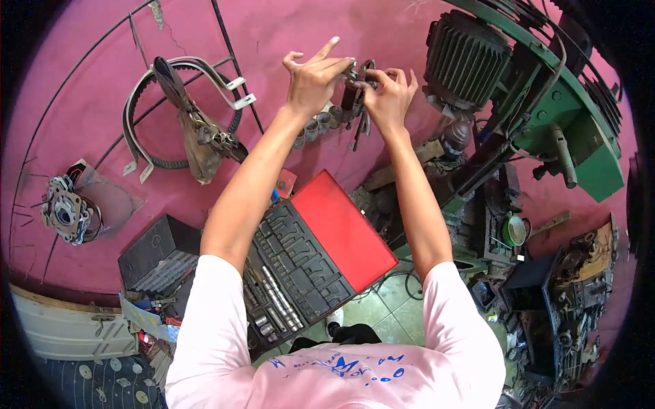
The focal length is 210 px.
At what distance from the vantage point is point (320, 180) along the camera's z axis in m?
0.689

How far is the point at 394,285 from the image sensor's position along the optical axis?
4.203ft

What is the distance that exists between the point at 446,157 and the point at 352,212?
1.487 m

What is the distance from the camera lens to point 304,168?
87.4cm

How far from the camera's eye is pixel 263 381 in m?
0.163

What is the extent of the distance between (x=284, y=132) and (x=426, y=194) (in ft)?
0.847

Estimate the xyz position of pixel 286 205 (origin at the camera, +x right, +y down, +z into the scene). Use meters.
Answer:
(-0.115, -0.001, 0.679)

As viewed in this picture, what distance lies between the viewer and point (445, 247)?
1.037 ft

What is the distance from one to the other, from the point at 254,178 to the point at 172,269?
20.18 inches

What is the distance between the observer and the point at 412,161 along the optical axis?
34.6cm

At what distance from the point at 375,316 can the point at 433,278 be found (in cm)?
115.0

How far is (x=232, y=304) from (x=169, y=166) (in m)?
0.363

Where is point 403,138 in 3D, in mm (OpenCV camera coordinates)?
(149, -122, 350)

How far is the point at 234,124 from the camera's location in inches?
17.43

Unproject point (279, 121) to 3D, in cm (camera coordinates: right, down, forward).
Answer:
(-6.8, -13.5, 31.6)

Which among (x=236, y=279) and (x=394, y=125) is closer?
(x=236, y=279)

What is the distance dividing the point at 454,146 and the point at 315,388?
5.988ft

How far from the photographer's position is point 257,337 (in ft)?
1.773

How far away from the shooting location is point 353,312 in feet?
4.139
